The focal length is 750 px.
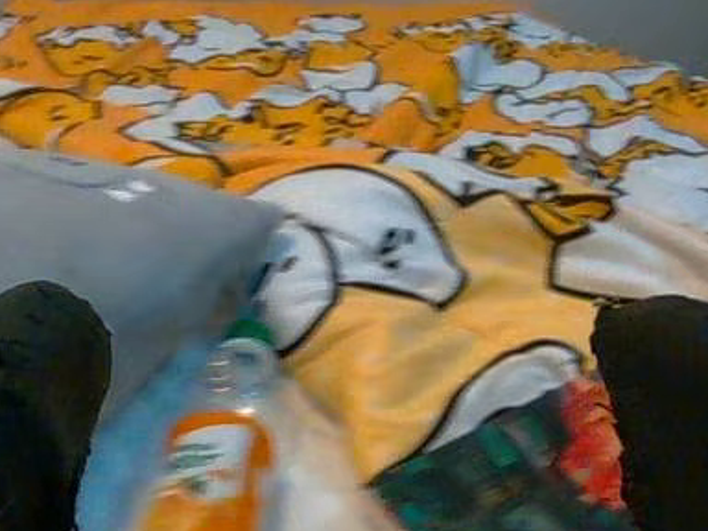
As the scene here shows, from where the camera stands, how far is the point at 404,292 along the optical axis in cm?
44.4

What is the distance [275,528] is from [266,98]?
0.56m

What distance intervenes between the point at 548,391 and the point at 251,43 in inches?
29.53

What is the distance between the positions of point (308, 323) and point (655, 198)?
378 millimetres

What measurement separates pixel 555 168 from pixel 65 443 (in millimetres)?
680

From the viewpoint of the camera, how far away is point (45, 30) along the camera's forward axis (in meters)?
1.00

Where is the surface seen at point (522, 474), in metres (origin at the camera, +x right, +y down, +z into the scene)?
(0.076, 0.096, 0.354)

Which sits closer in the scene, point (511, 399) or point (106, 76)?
point (511, 399)

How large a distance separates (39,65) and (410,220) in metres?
0.62

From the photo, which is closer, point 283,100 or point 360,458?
point 360,458

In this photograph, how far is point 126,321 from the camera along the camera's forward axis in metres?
0.34

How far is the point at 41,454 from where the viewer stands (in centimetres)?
7.4

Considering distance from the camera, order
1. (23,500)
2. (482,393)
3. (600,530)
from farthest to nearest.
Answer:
(482,393)
(600,530)
(23,500)

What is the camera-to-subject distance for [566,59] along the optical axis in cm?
104.0

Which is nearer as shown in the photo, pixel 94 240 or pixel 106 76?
pixel 94 240

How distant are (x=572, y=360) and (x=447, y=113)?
1.456ft

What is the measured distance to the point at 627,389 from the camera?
9.8cm

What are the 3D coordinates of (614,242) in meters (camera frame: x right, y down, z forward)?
(0.163, -0.014, 0.490)

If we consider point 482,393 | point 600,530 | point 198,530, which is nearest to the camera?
point 198,530

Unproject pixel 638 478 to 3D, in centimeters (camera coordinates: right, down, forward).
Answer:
(3.5, 2.6, 9.6)

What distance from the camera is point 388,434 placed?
0.36 m

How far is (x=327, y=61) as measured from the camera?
3.205ft

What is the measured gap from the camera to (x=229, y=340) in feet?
1.34
